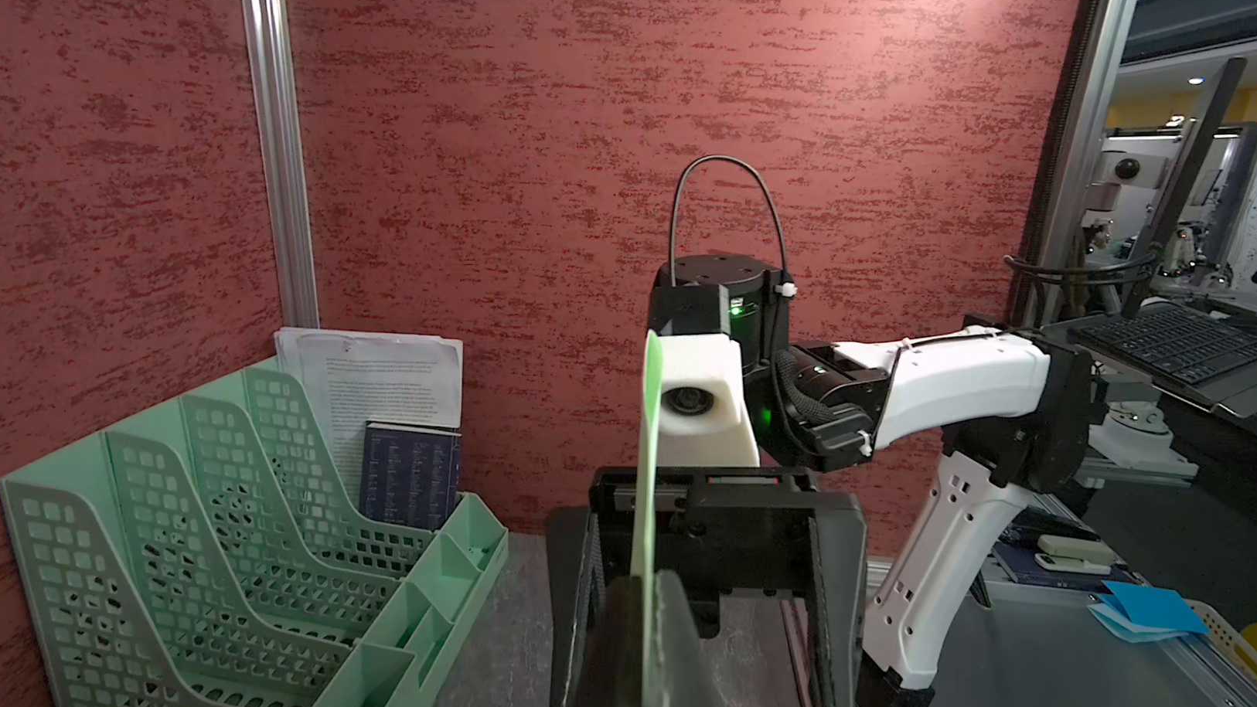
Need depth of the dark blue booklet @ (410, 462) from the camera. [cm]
71.8 cm
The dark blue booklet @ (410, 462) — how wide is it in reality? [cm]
13.2 cm
